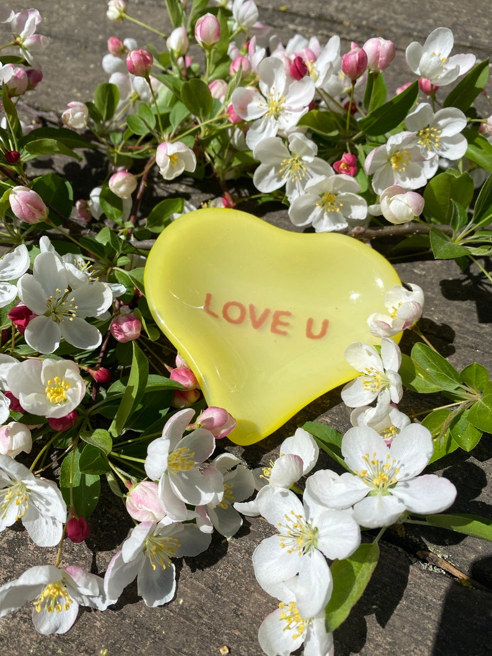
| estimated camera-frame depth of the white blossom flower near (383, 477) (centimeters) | 24 |
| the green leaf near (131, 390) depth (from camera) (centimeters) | 25 |
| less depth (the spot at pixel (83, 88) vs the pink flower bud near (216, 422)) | pink flower bud near (216, 422) |
